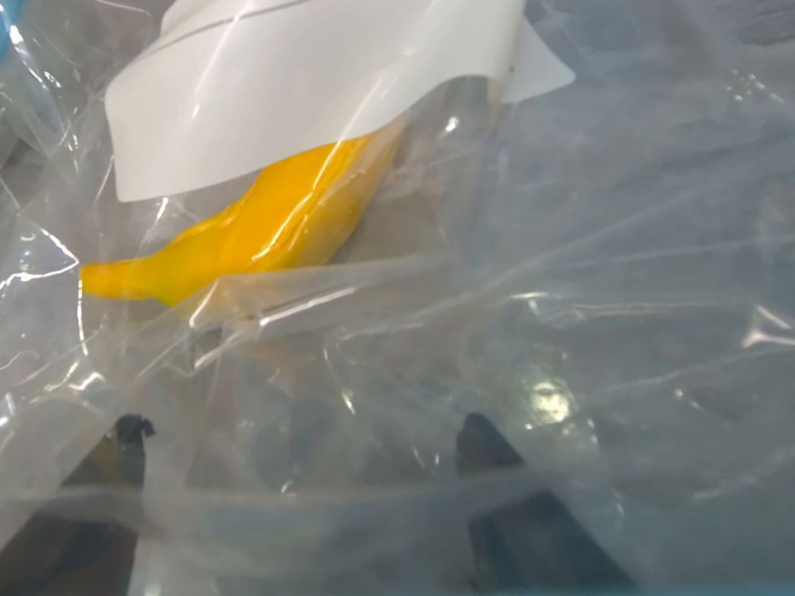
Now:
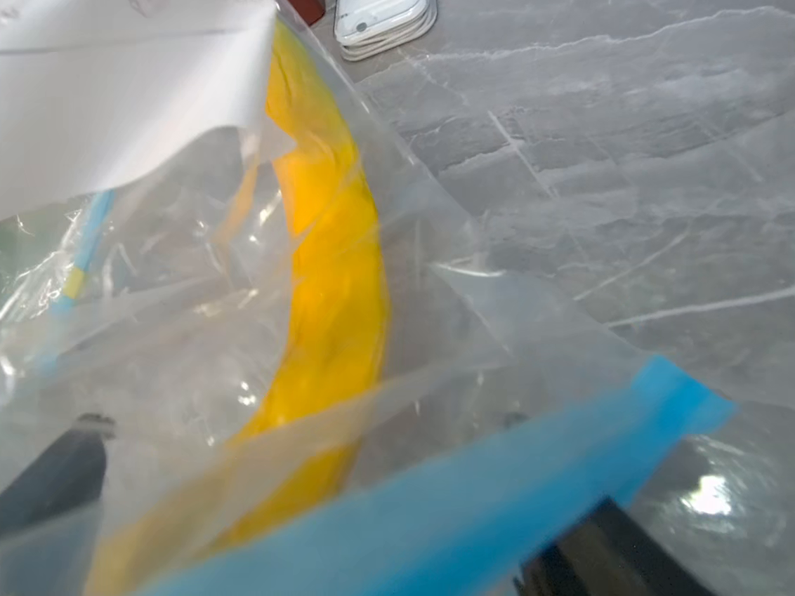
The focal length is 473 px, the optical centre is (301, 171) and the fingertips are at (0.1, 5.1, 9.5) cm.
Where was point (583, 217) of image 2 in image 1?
[652, 114]
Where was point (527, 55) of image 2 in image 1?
out of view
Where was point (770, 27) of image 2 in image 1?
out of view
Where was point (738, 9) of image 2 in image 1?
out of view
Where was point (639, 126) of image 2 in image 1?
[728, 5]
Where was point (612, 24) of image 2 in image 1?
out of view
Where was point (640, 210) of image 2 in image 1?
[730, 110]
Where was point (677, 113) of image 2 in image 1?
out of view
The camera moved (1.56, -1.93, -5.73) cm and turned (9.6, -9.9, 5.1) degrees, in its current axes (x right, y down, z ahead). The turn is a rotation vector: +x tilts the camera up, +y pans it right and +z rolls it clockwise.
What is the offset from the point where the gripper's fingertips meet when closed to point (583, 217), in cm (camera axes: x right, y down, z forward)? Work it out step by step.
Match in image 1: (652, 114)
Lens distortion: small
Corrected for the turn = (652, 114) rotated by (-9.6, 9.9, -5.1) degrees = (789, 151)
Parallax in x = 789 - 583 = 206 px
Pixels from centre = 789 - 301 = 488 px
Depth = (focal length * move right - pixels from centre * move ahead) / parallax = (473 * 1.56 - 488 * (-5.73)) / 206 = (737.88 - (-2796.24)) / 206 = 3534.12 / 206 = 17.2 cm
Right of the camera = (x - centre x) * depth / focal length = (583 - 301) * 17.2 / 473 = 10.3 cm
Down from the camera = (y - centre y) * depth / focal length = (217 - 171) * 17.2 / 473 = 1.7 cm
Offset = (right, down, depth) - fingertips = (10.3, 1.7, 17.2) - (0.1, 5.1, 9.5) = (10.2, -3.4, 7.7) cm
Between the fingers? no
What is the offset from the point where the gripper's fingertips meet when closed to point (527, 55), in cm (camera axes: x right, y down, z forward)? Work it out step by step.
Match in image 1: out of view, so can't triangulate
Depth by eye: about 22.3 cm
Right of the camera: about 10.7 cm
Down from the camera: about -5.1 cm
Offset = (right, down, depth) - fingertips = (10.7, -5.1, 22.3) - (0.1, 5.1, 9.5) = (10.6, -10.2, 12.8) cm
Between the fingers? no
